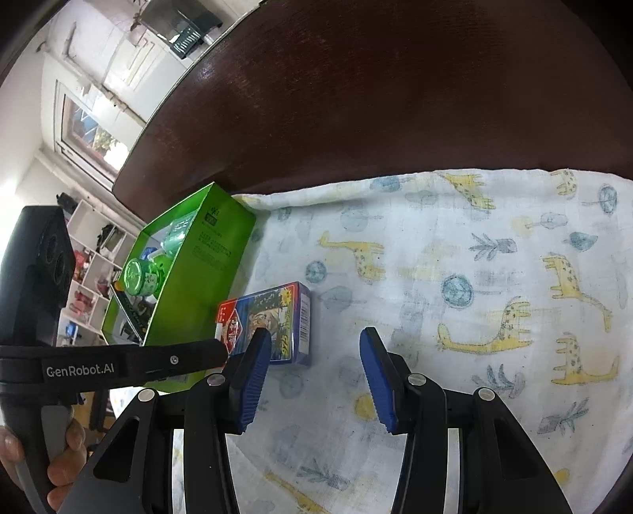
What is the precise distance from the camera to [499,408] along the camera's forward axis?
5.4 centimetres

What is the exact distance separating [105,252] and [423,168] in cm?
240.7

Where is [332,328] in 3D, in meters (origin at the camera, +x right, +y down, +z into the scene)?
(0.011, 0.038, 0.155)

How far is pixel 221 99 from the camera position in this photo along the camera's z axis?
0.136 metres

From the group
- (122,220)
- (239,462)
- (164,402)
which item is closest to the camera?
(164,402)

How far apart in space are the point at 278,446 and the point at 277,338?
7.6 cm

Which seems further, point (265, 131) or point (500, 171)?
point (265, 131)

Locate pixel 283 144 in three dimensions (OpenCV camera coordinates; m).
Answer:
(-0.024, -0.095, 0.166)

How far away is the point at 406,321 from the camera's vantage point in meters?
0.131

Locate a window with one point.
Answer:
[93,135]

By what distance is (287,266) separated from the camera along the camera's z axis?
203 mm

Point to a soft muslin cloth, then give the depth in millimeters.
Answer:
(455, 277), 126 millimeters

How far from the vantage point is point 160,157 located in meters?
0.216

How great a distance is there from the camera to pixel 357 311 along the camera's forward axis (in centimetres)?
15.1

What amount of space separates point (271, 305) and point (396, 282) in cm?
8.6

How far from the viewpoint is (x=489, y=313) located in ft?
0.346

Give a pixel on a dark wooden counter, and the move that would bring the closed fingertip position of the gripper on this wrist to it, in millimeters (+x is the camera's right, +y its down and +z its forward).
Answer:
(356, 99), offset (23, -136, -14)

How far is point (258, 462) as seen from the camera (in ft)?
0.421

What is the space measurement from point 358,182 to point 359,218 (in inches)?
1.14

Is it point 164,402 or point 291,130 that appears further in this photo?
point 291,130
